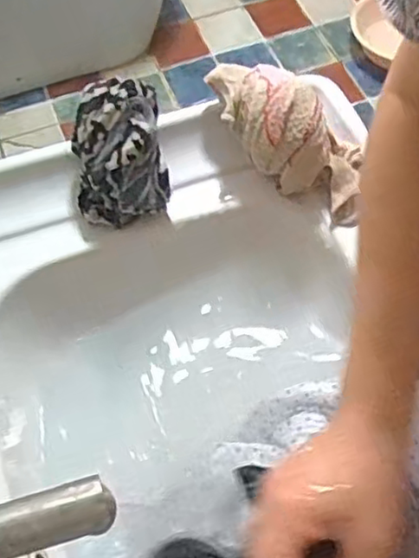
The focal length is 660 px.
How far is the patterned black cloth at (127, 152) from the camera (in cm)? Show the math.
Opposite edges: (107, 78), (127, 225)
True span ~ 11.8 cm
Span in pixels = sqrt((127 - 107)**2 + (225 - 78)**2) = 148 px
Depth = focal length * true span / span in pixels = 660 * 11.8 / 148 = 52.6 cm
